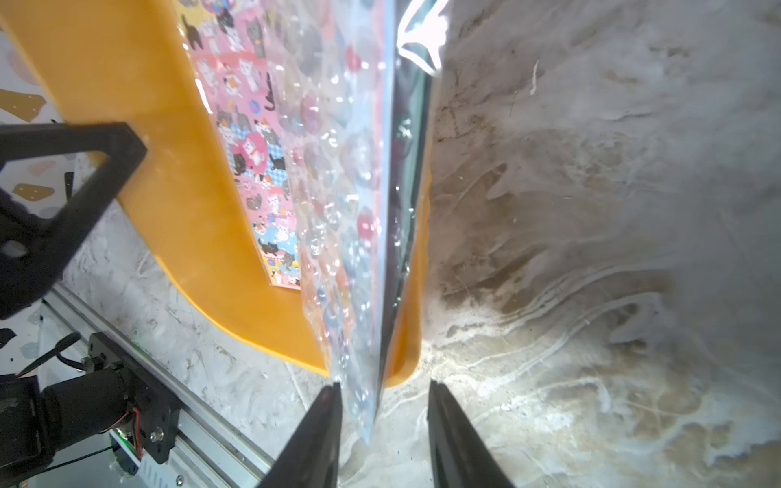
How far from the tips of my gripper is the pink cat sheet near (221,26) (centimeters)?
16.9 centimetres.

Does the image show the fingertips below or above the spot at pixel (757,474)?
Above.

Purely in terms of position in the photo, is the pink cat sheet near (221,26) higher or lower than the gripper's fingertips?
Higher.

